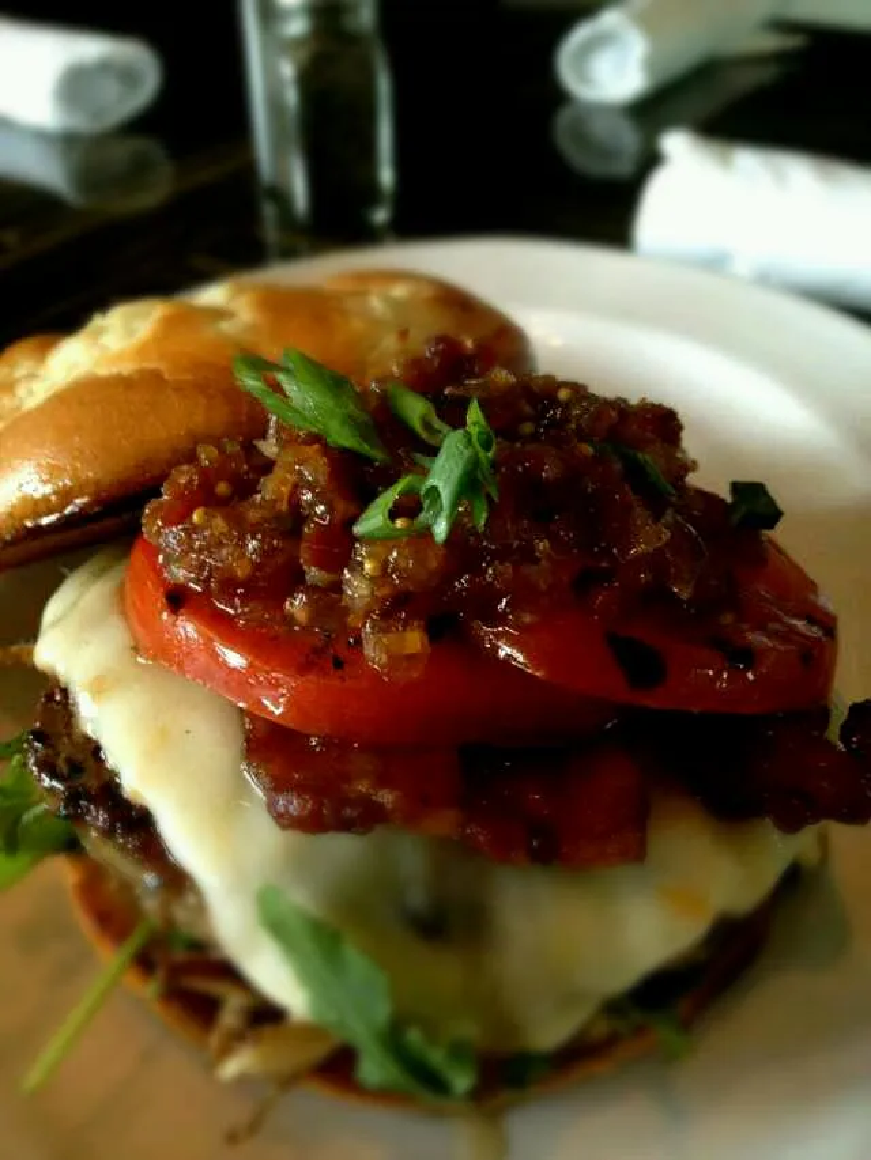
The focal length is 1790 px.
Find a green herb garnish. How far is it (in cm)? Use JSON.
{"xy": [364, 1007], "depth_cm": 24.4}
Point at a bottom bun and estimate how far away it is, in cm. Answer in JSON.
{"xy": [336, 1072], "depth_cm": 26.5}
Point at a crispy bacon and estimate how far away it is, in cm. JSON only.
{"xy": [459, 796], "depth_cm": 25.9}
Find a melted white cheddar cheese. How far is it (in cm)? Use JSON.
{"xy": [384, 875], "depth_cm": 26.4}
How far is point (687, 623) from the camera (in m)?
0.26
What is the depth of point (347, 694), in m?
0.25
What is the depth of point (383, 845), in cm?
26.5
